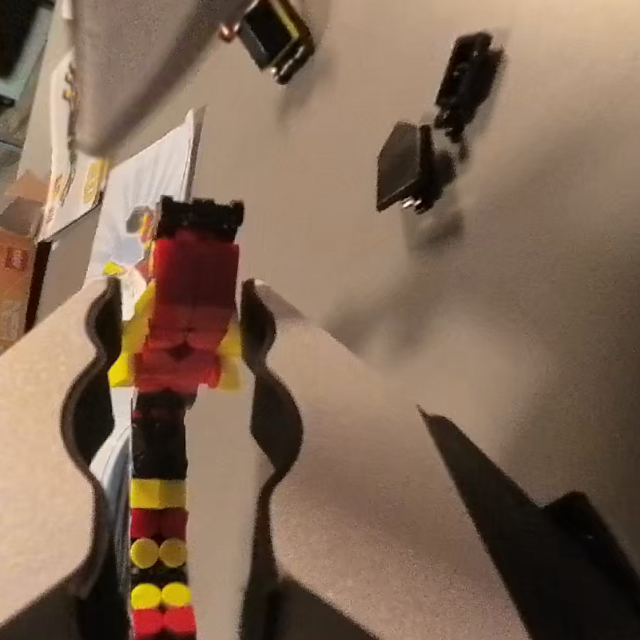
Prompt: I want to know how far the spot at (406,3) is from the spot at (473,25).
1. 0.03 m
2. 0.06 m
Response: 1. 0.03 m

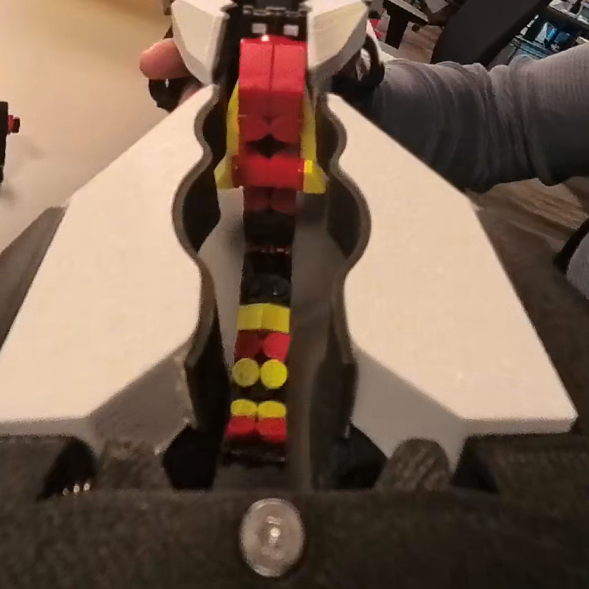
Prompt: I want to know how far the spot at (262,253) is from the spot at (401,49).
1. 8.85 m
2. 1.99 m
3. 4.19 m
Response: 3. 4.19 m

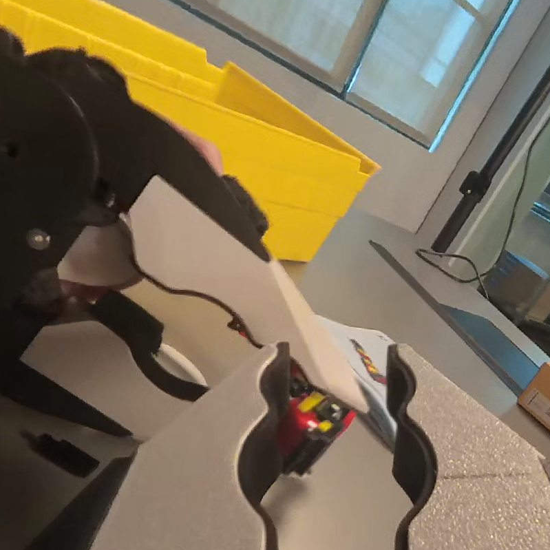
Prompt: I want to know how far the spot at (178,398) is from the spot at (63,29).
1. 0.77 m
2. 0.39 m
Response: 2. 0.39 m

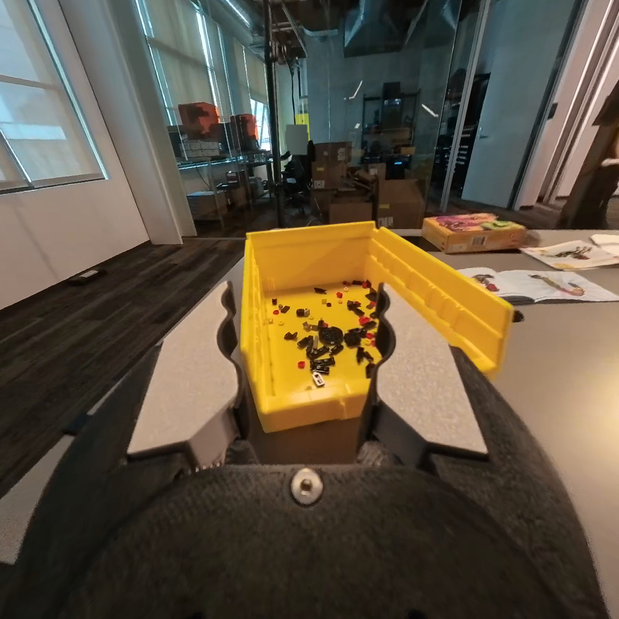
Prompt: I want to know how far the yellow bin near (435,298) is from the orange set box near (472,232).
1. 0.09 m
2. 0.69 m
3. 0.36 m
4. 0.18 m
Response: 3. 0.36 m

